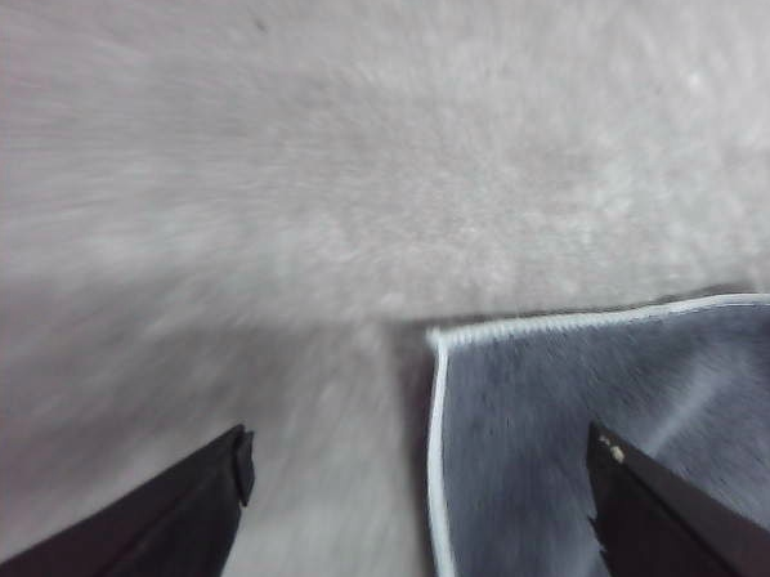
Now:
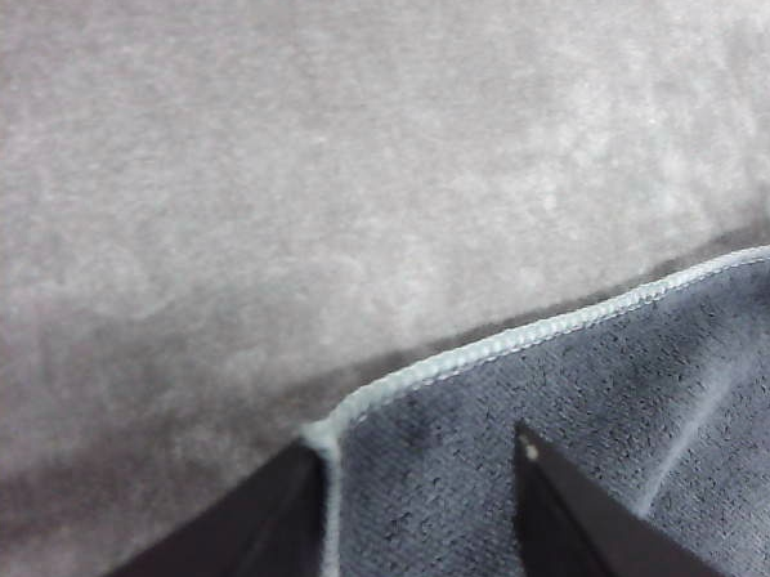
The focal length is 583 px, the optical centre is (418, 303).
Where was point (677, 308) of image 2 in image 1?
[676, 328]
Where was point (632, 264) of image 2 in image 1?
[644, 292]
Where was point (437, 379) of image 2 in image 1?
[511, 338]
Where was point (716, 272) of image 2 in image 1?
[707, 308]
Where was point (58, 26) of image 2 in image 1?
[309, 89]
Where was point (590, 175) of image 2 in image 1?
[615, 226]
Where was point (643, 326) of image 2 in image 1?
[650, 335]
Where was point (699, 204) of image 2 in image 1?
[696, 260]
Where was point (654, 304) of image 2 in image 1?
[659, 322]
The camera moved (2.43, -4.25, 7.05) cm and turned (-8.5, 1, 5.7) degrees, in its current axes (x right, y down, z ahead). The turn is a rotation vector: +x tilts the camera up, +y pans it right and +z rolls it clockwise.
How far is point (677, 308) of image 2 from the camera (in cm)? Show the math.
Same point in image 1: (676, 328)
Lens distortion: small
With the camera's turn undone = (676, 328) rotated by (8.5, -1, -5.7) degrees = (663, 216)
Disparity in y = 216 − 308 = -92 px
Pixels from centre = 216 − 303 = -87 px
Depth = (focal length × move down − pixels from centre × move ahead) / disparity = (583 × (-4.25) − (-87) × 7.05) / (-92) = (-2477.75 − (-613.35)) / (-92) = -1864.4 / (-92) = 20.3 cm
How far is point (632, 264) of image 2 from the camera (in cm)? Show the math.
Same point in image 1: (644, 292)
Lens distortion: small
With the camera's turn undone = (644, 292) rotated by (8.5, -1, -5.7) degrees = (629, 183)
Disparity in y = 183 − 264 = -81 px
Pixels from centre = 183 − 303 = -120 px
Depth = (focal length × move down − pixels from centre × move ahead) / disparity = (583 × (-4.25) − (-120) × 7.05) / (-81) = (-2477.75 − (-846)) / (-81) = -1631.75 / (-81) = 20.1 cm
